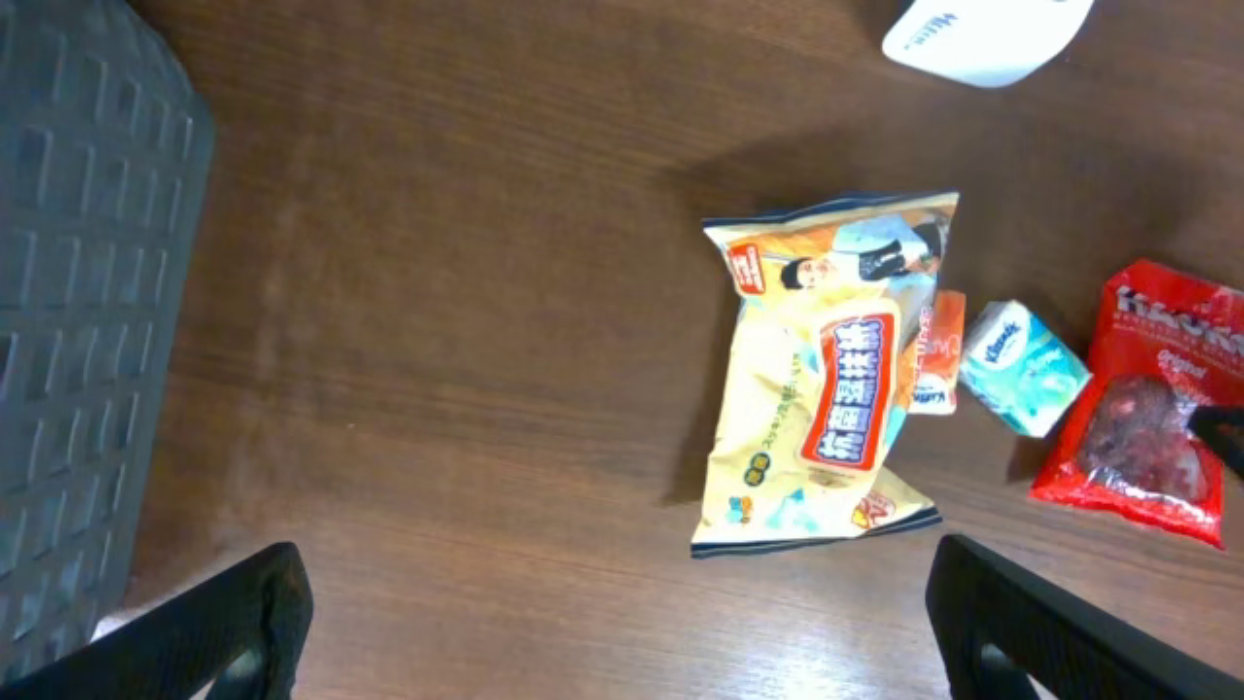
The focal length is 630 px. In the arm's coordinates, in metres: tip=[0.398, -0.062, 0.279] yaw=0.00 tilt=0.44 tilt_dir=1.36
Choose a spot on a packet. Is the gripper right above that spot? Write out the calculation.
Packet: pixel (1130, 467)
Going straight down, the gripper lands at: (576, 393)
Gap right in the picture: about 0.339 m
Gap up in the picture: about -0.043 m
Picture right, in the arm's axes = (cos(yaw), sin(yaw)) = (cos(0.00), sin(0.00)) = (1.000, 0.000)
Picture up, in the arm's axes = (-sin(yaw), cos(yaw)) = (0.000, 1.000)
Move = gap right * picture right + gap up * picture up = 0.339 * (1.000, 0.000) + (-0.043) * (0.000, 1.000) = (0.339, -0.043) m
New position = tip + move = (0.398, -0.062) + (0.339, -0.043) = (0.737, -0.105) m
Distance to move = sqrt(0.339^2 + (-0.043)^2) = 0.342 m
Lined up (within 0.02 m)? 0.342 >= 0.02, so no
